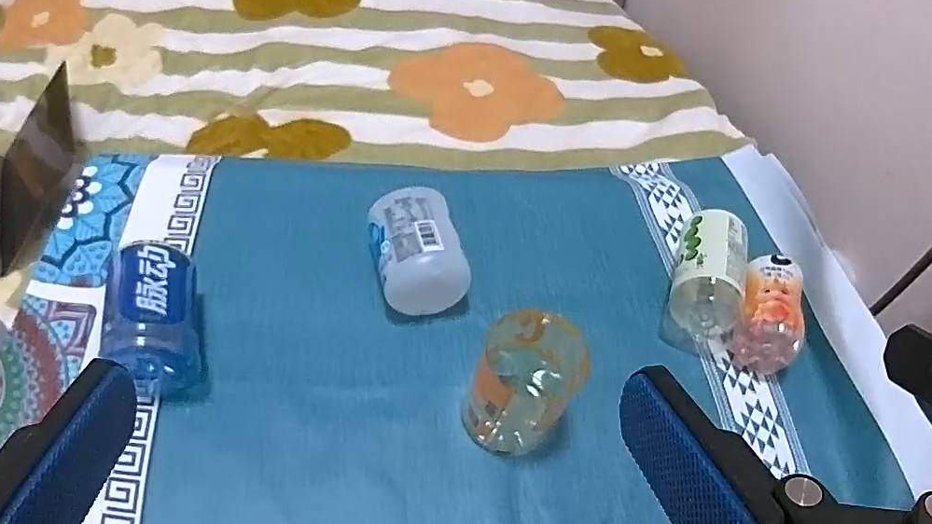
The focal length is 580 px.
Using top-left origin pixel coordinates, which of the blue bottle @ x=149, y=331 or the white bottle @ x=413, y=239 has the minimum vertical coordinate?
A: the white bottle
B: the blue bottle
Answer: A
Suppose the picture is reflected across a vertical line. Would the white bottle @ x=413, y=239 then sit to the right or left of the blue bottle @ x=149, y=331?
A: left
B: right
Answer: A
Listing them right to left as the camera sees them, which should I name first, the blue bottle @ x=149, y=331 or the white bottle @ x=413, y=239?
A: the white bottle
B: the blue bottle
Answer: A
